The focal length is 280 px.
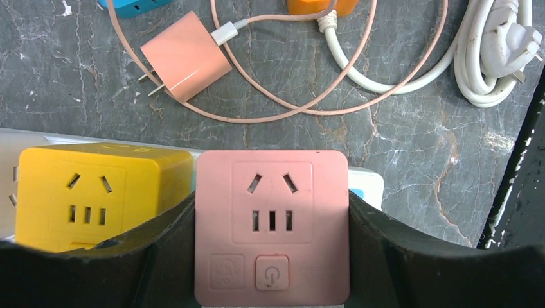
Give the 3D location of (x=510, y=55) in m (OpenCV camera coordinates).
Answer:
(0.150, -0.064, 0.177)

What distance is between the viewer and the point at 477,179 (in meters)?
0.22

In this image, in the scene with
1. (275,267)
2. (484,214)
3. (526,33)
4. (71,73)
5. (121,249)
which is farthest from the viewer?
(484,214)

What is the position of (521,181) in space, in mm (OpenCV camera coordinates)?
(194, 21, 218)

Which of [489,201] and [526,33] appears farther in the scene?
[489,201]

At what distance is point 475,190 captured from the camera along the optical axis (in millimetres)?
217

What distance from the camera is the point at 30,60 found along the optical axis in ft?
0.65

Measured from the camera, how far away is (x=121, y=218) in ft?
0.40

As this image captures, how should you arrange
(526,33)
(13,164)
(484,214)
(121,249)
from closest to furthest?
1. (121,249)
2. (13,164)
3. (526,33)
4. (484,214)

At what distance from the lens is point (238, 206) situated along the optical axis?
10.4 cm

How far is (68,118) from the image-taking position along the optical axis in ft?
0.66

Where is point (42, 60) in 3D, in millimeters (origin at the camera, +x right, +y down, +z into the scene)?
(-168, -68, 198)

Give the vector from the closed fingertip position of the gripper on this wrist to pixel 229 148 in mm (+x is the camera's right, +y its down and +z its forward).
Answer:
(-34, -23, 58)

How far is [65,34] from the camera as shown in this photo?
197 mm

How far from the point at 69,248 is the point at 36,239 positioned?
0.01 metres

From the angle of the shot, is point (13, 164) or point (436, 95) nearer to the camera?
point (13, 164)

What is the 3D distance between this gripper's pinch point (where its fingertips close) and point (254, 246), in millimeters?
49

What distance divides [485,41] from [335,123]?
11.0cm

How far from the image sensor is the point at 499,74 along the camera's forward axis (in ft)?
0.60

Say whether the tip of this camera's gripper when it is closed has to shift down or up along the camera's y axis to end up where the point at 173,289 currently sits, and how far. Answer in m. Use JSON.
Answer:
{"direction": "down", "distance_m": 0.023}

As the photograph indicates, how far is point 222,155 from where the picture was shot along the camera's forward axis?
10.7cm

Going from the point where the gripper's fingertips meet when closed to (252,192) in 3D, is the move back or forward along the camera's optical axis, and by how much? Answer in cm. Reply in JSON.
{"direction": "back", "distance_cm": 4.3}

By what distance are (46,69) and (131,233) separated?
18.7 centimetres

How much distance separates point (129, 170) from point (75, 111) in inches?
4.86

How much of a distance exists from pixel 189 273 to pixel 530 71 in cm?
27.5

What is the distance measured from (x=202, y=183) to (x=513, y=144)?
0.24 m
